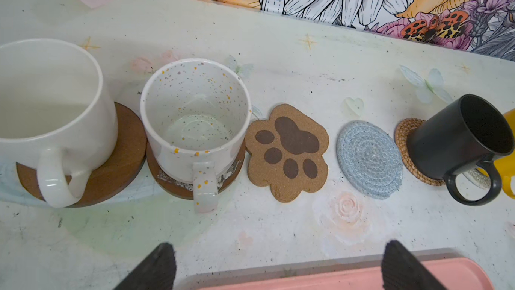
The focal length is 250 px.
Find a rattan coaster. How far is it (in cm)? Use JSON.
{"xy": [407, 138], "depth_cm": 40.1}
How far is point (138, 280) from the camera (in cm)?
7.4
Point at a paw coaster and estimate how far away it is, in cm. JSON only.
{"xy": [286, 152], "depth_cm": 32.9}
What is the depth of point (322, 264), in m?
0.28
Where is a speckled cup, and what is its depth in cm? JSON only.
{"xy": [196, 123], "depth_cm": 29.5}
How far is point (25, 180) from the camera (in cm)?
23.3
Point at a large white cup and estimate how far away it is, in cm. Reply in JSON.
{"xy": [34, 99], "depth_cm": 21.7}
